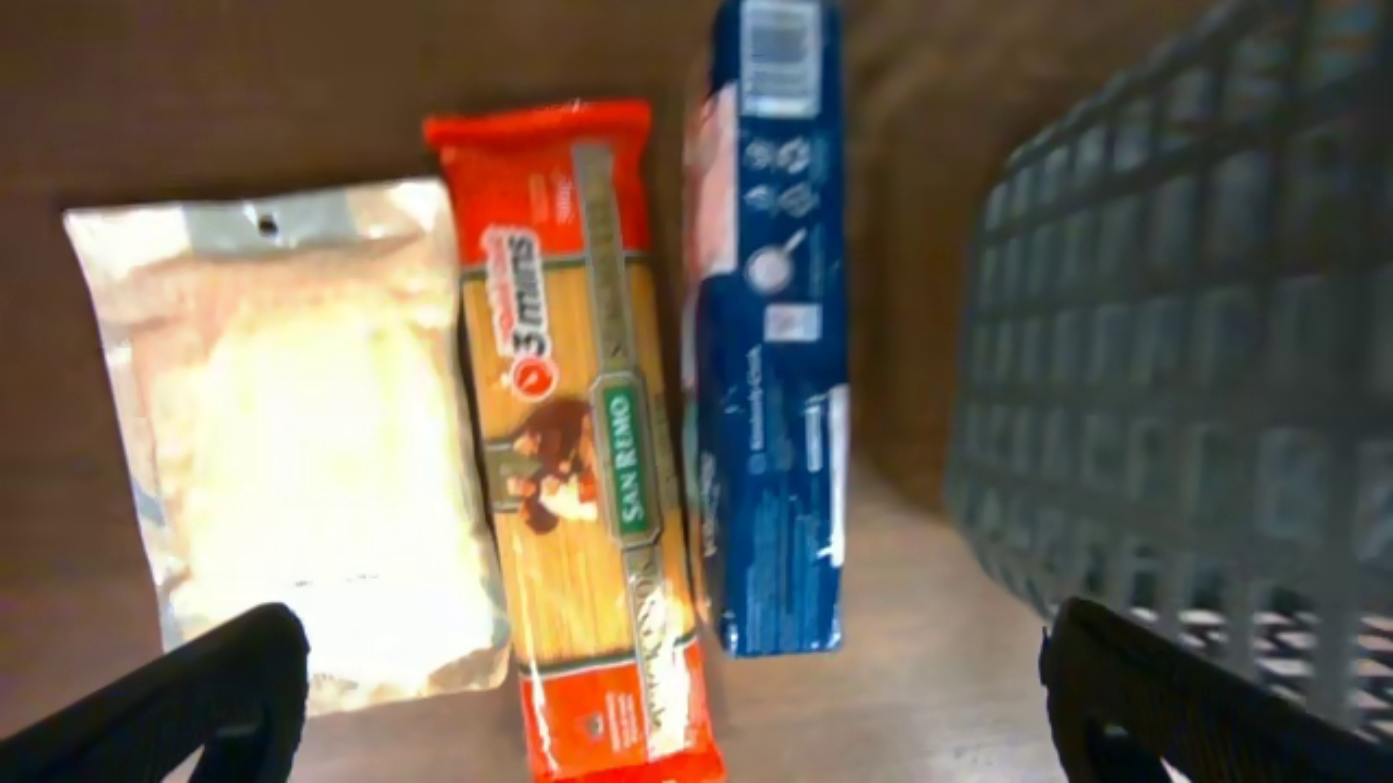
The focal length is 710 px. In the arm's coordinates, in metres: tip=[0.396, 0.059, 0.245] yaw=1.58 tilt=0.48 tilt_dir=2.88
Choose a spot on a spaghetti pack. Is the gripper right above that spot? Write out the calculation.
Spaghetti pack: pixel (588, 436)
Going straight down, the gripper lands at: (626, 467)
Offset right in the picture ≈ -0.017 m
Offset up in the picture ≈ 0.015 m
Picture right, in the arm's axes = (cos(yaw), sin(yaw)) = (cos(1.58), sin(1.58)) = (-0.009, 1.000)
Picture up, in the arm's axes = (-sin(yaw), cos(yaw)) = (-1.000, -0.009)
Move = offset right × picture right + offset up × picture up = -0.017 × (-0.009, 1.000) + 0.015 × (-1.000, -0.009) = (-0.015, -0.017) m
Goal = tip + move = (0.396, 0.059) + (-0.015, -0.017) = (0.381, 0.042) m
Distance to move = √((-0.015)² + (-0.017)²) = 0.023 m
Lined up (within 0.02 m)? 0.023 ≥ 0.02, so no
